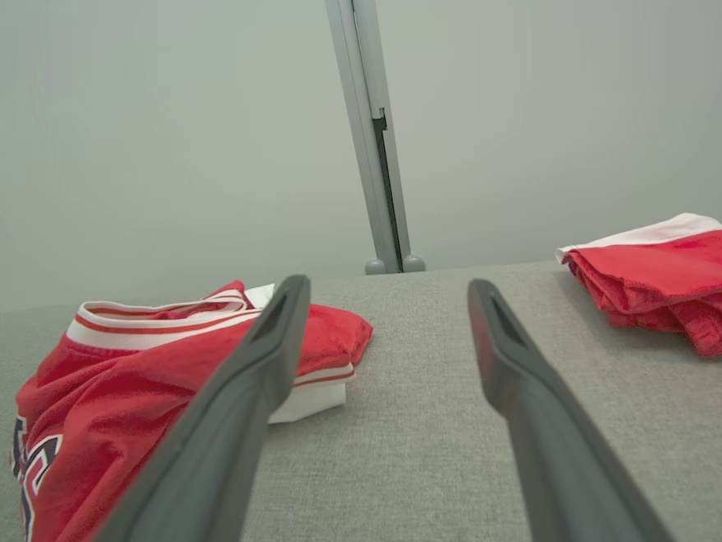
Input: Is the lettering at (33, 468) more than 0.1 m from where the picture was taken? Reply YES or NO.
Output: YES
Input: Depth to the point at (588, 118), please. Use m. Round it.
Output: 0.54 m
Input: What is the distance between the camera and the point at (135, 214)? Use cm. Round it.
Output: 77 cm
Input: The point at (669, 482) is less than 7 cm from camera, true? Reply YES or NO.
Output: NO
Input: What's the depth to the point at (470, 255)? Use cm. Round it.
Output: 68 cm
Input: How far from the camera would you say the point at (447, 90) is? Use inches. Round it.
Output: 22 in
